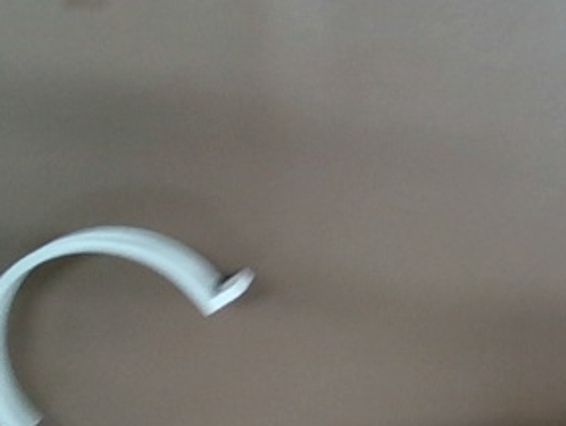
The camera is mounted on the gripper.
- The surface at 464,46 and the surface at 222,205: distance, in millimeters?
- 171 millimeters.
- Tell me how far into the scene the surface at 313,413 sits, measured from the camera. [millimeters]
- 503 millimeters.
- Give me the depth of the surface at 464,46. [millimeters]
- 446 millimeters.
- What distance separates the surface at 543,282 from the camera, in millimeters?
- 472 millimeters.
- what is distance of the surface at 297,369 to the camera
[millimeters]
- 497 millimeters.
